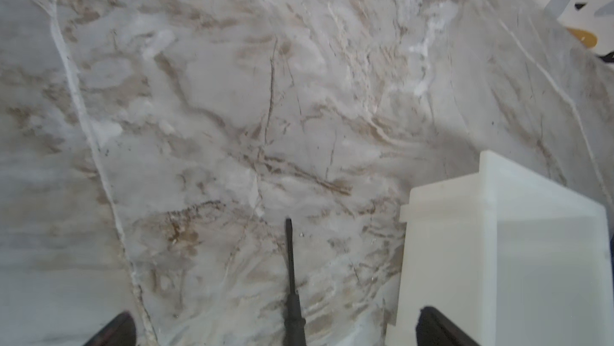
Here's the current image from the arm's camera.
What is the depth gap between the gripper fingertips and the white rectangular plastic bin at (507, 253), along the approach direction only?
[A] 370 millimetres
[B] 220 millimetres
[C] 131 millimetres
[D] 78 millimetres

[C] 131 millimetres

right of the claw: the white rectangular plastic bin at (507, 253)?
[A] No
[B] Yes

[B] Yes

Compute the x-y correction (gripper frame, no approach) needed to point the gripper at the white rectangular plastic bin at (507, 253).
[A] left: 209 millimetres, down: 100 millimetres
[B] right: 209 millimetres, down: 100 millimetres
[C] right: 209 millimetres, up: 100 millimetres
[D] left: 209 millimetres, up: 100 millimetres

[B] right: 209 millimetres, down: 100 millimetres

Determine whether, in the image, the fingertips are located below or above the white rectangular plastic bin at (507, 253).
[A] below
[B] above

[A] below

